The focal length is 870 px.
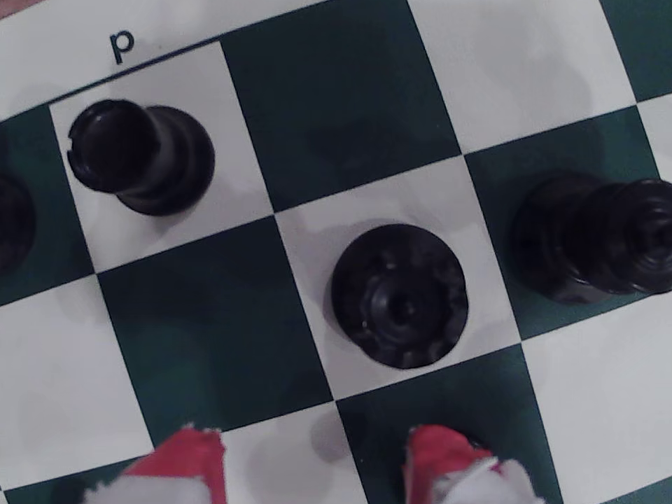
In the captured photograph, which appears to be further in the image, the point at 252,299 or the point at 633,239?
the point at 252,299

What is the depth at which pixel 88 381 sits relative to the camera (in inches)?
6.51

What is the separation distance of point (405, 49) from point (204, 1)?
0.134 feet

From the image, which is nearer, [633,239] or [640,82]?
[633,239]

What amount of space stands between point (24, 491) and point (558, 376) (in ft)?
0.366

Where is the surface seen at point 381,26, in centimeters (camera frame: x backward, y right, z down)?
(-16.2, 0.9, -4.4)

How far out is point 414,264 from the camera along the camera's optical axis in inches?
4.37

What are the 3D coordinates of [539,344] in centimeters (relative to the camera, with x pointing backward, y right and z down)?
(-16.1, 3.9, 1.8)

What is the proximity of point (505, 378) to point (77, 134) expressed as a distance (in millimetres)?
90

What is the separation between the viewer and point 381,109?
16.2 cm

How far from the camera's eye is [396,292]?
0.365ft

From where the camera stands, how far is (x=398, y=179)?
16.2 cm

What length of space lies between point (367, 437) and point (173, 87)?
0.078 meters

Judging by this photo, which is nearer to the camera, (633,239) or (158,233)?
(633,239)

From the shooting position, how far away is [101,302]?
0.165m

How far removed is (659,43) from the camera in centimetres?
15.9

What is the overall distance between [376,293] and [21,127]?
0.307 ft

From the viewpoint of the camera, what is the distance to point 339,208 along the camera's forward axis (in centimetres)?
16.2

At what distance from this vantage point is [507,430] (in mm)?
161

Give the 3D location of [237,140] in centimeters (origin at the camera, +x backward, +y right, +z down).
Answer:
(-16.3, -1.9, -2.1)

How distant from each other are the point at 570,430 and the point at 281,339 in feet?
0.193
